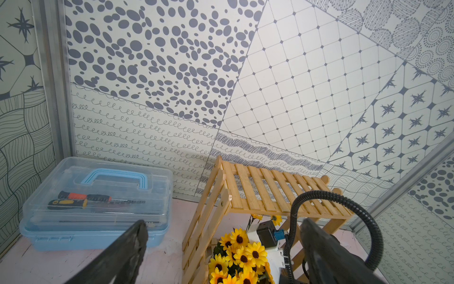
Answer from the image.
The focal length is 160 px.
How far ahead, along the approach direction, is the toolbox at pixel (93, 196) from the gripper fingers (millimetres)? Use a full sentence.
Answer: Along where the gripper points, the separation between its tips and the toolbox at pixel (93, 196) is 202mm.
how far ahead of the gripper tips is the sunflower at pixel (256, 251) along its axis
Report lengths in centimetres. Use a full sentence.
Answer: The forward distance from the fingertips along the gripper's pointing direction to the sunflower at pixel (256, 251) is 10.2cm.
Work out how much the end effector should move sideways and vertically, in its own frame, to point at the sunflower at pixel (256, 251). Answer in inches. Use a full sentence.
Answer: The in-plane displacement from the gripper axis to the sunflower at pixel (256, 251) amounts to 2.2in right and 8.0in down.
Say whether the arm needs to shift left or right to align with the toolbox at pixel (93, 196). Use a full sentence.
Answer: In this image, the toolbox at pixel (93, 196) sits on the gripper's left.
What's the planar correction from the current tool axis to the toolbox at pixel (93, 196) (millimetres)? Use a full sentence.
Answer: The alignment correction needed for the toolbox at pixel (93, 196) in the gripper frame is 294mm left and 184mm down.
